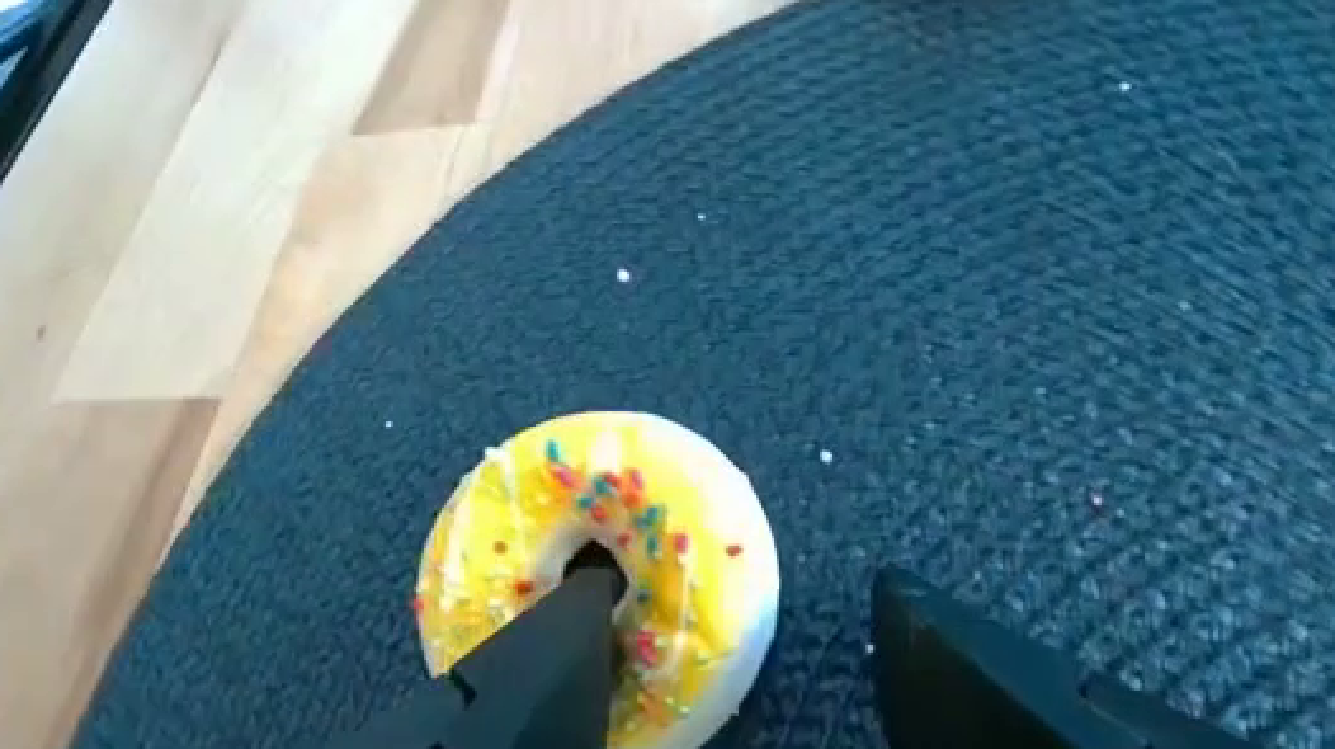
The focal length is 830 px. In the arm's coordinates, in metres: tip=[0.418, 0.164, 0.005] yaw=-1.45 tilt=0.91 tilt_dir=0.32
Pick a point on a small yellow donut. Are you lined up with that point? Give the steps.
Small yellow donut: pixel (658, 549)
Going straight down, the gripper lands at: (753, 601)
Gap right in the image ≈ -0.010 m
Gap up in the image ≈ 0.003 m
Image right, in the arm's axes = (cos(yaw), sin(yaw)) = (cos(-1.45), sin(-1.45)) = (0.121, -0.993)
Image up, in the arm's axes = (-sin(yaw), cos(yaw)) = (0.993, 0.121)
Move = gap right × image right + gap up × image up = -0.010 × (0.121, -0.993) + 0.003 × (0.993, 0.121) = (0.002, 0.010) m
Target = tip + move = (0.418, 0.164) + (0.002, 0.010) = (0.420, 0.174) m
Distance to move = √(0.002² + 0.010²) = 0.010 m
Lined up (within 0.02 m)? 0.010 < 0.02, so yes
